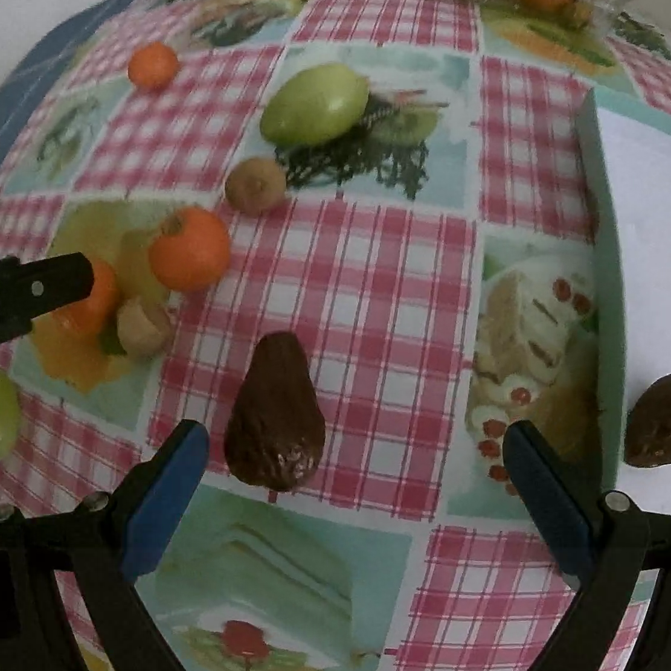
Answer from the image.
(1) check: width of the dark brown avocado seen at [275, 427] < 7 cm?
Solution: Yes
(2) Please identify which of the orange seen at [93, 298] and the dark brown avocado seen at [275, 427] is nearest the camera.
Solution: The dark brown avocado
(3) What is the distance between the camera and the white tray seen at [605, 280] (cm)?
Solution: 12.5 cm
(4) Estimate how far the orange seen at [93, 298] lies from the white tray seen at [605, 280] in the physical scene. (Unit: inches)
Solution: 8.5 in
